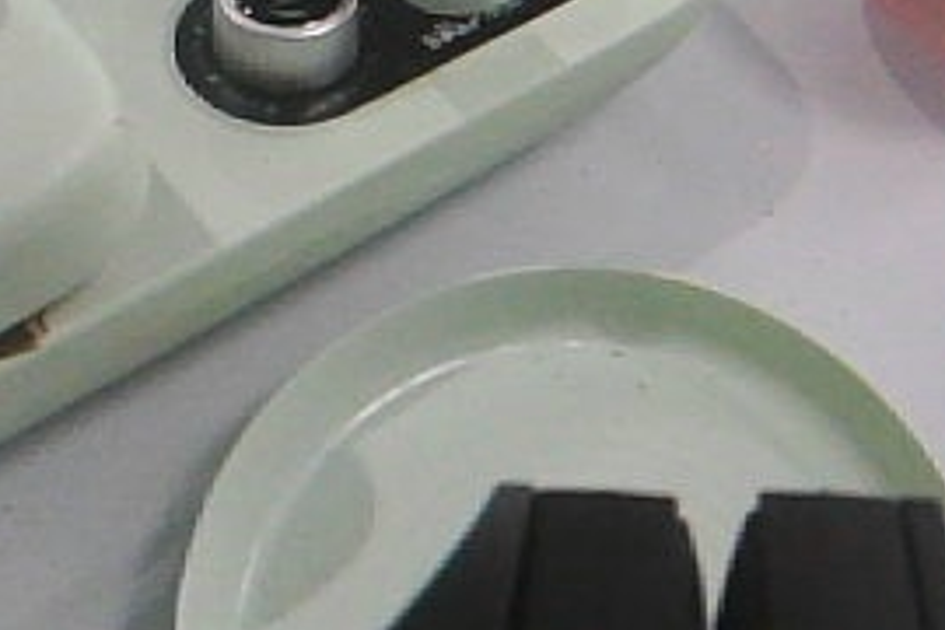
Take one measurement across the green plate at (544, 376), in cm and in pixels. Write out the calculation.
Physical size ≈ 16.9 cm
Opposite edges: (187, 577), (858, 377)
Size in pixels = √((858 − 187)² + (577 − 377)²) = 700 px
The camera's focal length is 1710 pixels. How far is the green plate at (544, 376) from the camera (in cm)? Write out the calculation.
Depth = focal length × physical size / size in pixels = 1710 × 16.9 / 700 = 41.3 cm
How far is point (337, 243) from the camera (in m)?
0.42
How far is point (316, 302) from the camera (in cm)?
44.4
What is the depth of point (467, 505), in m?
0.41
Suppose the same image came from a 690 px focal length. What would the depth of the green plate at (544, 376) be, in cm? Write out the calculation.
Depth = focal length × physical size / size in pixels = 690 × 16.9 / 700 = 16.7 cm
